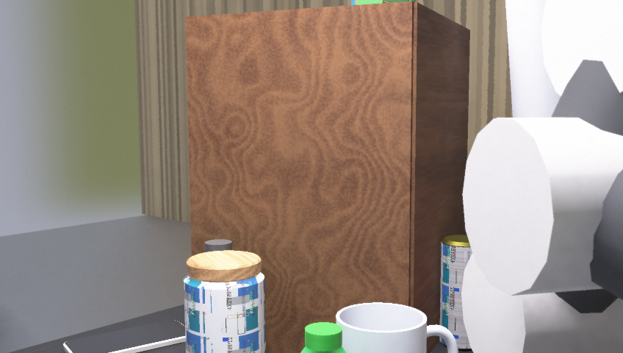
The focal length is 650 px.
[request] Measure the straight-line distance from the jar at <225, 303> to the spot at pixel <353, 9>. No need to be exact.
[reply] 328 mm
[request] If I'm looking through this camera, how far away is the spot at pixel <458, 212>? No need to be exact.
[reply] 901 mm
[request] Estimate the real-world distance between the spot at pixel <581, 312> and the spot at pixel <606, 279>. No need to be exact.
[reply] 149 mm
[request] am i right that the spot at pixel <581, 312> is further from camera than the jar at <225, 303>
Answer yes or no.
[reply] no
